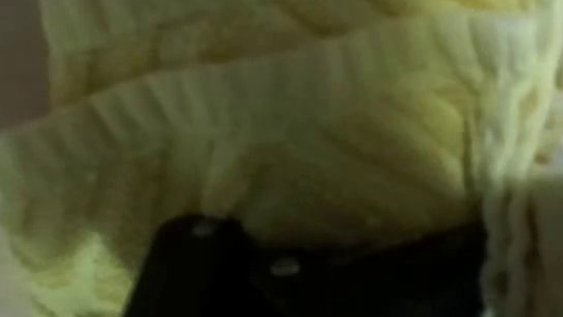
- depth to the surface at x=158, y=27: 5.5 in
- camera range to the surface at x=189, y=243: 4.9 in
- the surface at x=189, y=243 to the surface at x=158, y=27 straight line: 1.6 in
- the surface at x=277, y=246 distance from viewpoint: 5.2 in
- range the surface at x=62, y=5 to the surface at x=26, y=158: 1.1 in
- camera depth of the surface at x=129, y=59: 5.5 in
